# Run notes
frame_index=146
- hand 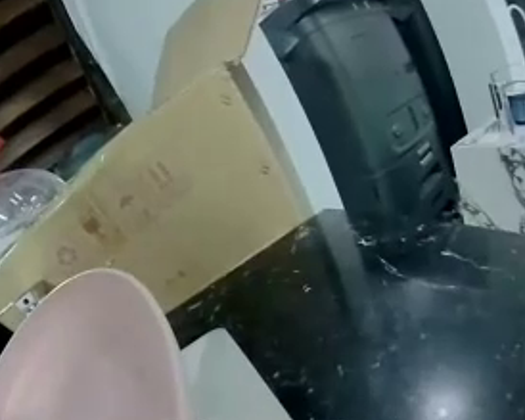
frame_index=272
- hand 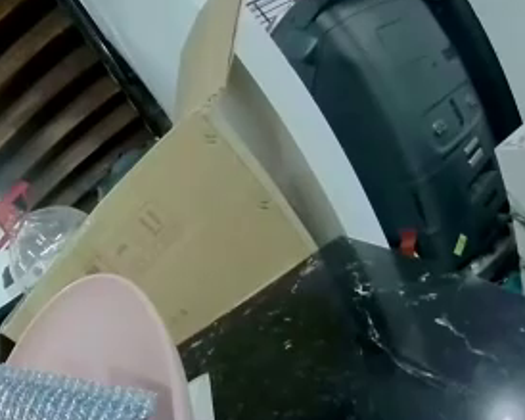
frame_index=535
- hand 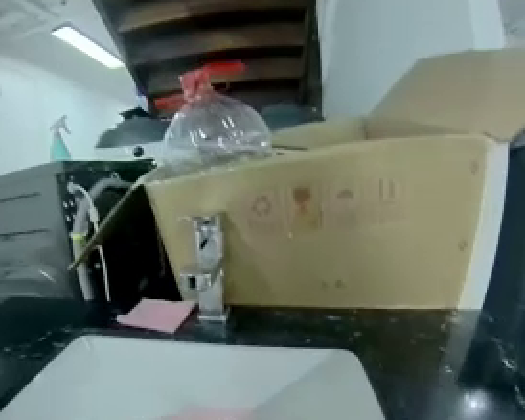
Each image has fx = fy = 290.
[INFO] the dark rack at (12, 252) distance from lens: 59.6 centimetres.
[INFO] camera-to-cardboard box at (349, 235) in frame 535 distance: 45.5 centimetres.
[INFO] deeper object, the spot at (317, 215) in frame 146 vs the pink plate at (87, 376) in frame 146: The spot at (317, 215) in frame 146.
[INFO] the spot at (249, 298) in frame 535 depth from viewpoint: 49.4 centimetres.
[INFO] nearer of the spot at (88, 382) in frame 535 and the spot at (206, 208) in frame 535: The spot at (88, 382) in frame 535.
